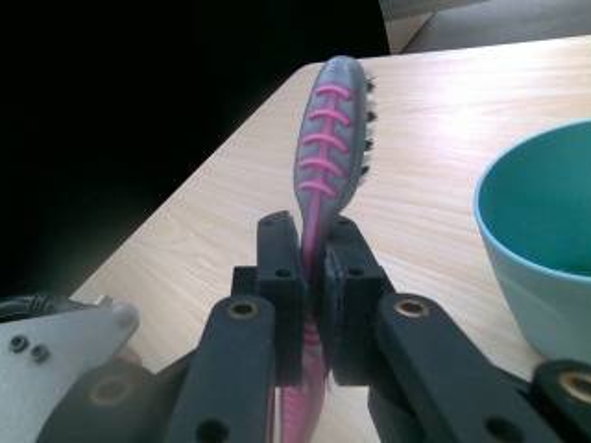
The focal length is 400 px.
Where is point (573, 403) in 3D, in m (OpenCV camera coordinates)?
(0.035, 0.023, 0.053)

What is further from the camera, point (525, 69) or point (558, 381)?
point (525, 69)

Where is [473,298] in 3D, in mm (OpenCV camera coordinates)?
(112, 48, 261)

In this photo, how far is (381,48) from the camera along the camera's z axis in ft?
4.55

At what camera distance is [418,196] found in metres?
0.34

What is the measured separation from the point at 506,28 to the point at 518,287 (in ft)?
5.92

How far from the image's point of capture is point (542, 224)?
217 millimetres

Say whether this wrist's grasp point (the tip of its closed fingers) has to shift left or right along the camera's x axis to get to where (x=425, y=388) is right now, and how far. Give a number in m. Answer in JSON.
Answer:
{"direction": "right", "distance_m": 0.016}

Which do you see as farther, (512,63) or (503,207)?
(512,63)

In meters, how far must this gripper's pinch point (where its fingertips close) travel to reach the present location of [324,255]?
0.02

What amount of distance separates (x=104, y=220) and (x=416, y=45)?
1600mm

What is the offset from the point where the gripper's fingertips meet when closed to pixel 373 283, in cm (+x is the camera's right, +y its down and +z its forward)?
(1.4, 0.6, -3.4)

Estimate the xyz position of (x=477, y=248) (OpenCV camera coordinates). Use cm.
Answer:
(12.4, 1.8, 28.5)

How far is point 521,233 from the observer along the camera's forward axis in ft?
0.71

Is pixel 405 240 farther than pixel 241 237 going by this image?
No

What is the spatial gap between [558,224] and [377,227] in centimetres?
13.9

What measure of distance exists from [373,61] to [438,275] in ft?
1.21

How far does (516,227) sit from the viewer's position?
212 mm

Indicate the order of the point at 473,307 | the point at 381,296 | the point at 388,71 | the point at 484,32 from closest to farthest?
1. the point at 381,296
2. the point at 473,307
3. the point at 388,71
4. the point at 484,32

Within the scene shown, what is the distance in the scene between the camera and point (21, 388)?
0.11 m

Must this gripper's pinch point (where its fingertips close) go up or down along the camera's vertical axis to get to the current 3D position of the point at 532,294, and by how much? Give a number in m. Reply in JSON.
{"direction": "down", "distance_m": 0.022}

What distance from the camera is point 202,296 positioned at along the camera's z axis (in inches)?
15.06

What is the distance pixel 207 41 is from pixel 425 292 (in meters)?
1.05

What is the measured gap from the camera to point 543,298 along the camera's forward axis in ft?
0.52

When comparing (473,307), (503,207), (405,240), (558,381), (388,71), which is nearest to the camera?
(558,381)

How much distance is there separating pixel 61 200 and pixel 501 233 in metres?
0.95

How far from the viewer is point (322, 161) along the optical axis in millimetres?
85
